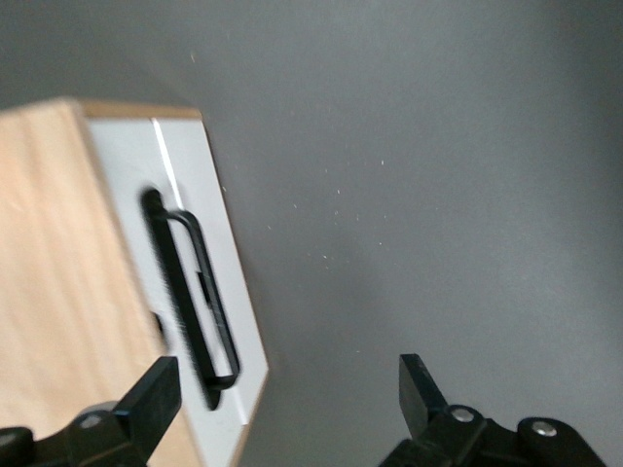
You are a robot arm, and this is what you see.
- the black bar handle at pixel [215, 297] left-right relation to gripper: Left
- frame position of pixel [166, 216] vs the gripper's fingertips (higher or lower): Higher
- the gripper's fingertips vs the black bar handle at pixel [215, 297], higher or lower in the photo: Lower
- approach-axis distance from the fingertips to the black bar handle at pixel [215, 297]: 0.153 meters
